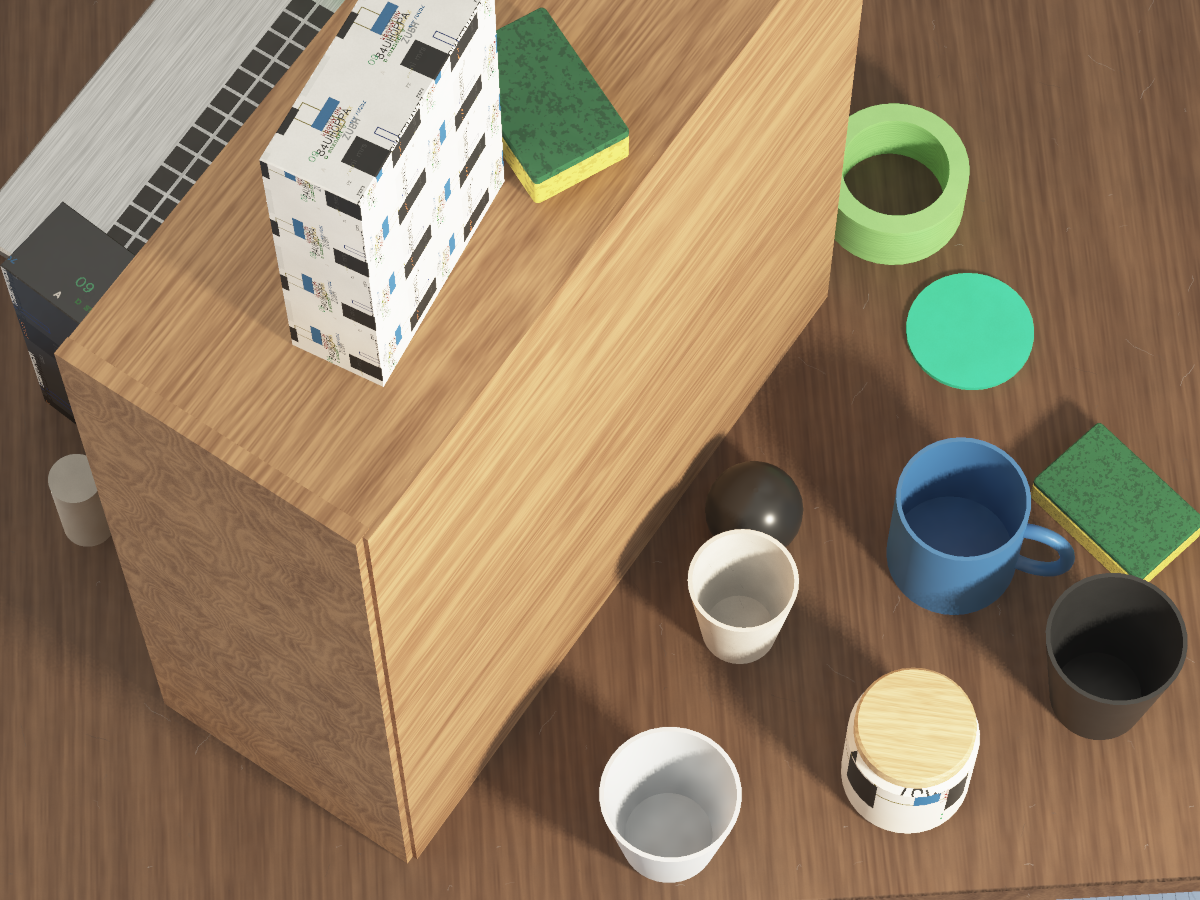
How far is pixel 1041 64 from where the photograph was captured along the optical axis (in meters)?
2.686

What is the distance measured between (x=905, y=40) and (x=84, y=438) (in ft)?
2.785

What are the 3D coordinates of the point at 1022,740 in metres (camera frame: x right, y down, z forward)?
(0.283, 0.195, 2.472)

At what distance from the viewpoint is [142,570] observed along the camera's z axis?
2.242m

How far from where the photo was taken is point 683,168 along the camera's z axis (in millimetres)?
2093

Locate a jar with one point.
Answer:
(910, 750)

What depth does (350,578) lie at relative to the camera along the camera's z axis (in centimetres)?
199.7

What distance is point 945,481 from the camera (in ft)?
8.257

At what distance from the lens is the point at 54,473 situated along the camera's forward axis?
2472 millimetres

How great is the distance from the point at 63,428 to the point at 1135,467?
74.1 cm

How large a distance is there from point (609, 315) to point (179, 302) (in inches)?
10.38

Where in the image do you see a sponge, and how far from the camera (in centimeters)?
[552, 109], 201.9 centimeters

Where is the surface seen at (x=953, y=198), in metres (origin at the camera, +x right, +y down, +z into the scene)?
(0.248, -0.176, 2.587)

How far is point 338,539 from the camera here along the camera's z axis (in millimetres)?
1953

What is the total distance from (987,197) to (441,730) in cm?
61.6

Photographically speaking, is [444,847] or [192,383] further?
[444,847]

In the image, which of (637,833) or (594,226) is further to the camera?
(637,833)

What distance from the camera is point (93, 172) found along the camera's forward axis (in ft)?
8.655

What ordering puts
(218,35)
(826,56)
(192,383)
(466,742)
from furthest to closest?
1. (218,35)
2. (466,742)
3. (826,56)
4. (192,383)
